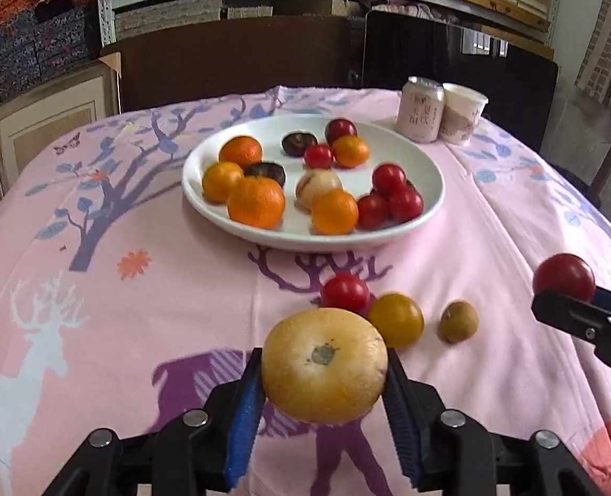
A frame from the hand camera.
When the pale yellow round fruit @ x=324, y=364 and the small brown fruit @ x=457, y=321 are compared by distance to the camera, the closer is the pale yellow round fruit.
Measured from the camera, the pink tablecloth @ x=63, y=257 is 245 millimeters away.
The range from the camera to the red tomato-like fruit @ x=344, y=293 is 200 millimeters.
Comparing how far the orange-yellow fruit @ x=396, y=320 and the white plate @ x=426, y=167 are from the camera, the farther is the white plate.
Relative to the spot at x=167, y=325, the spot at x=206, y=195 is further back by 77 millimeters.
